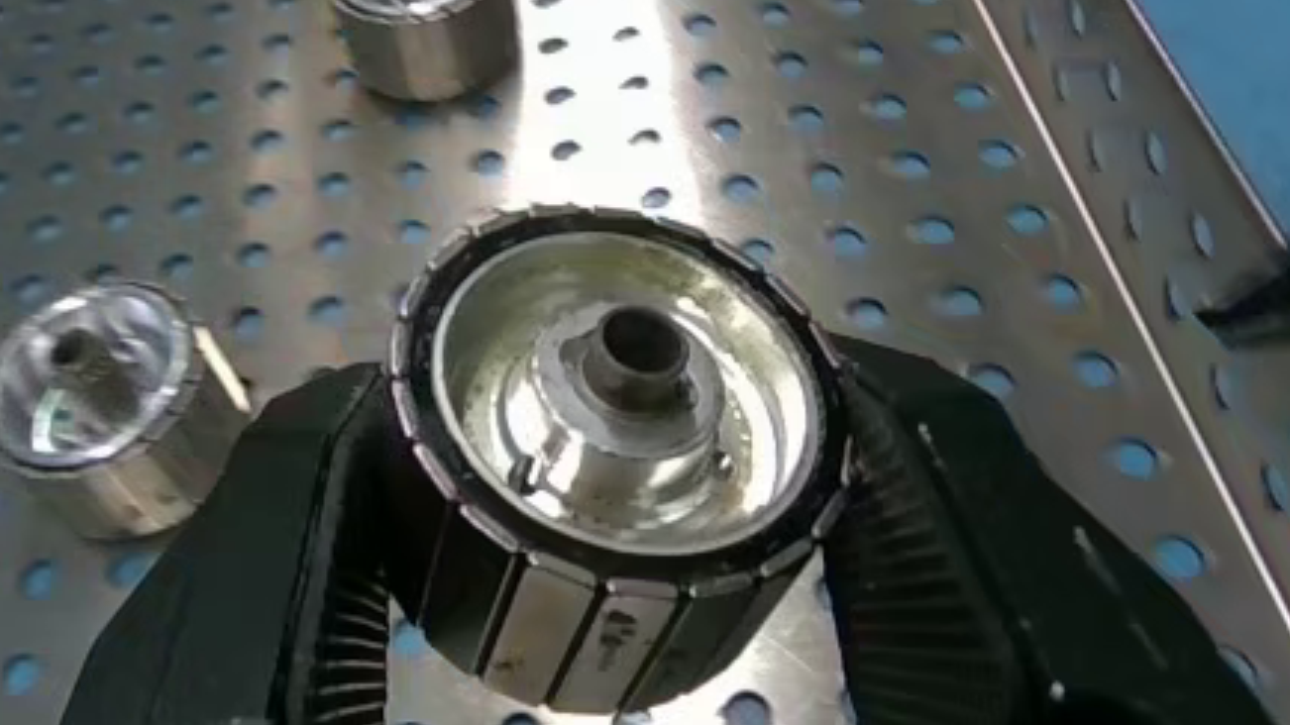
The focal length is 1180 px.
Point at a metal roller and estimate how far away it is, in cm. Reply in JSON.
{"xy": [619, 459], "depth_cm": 8.3}
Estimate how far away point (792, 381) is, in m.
0.093
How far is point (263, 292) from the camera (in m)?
0.239
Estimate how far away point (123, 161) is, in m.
0.273
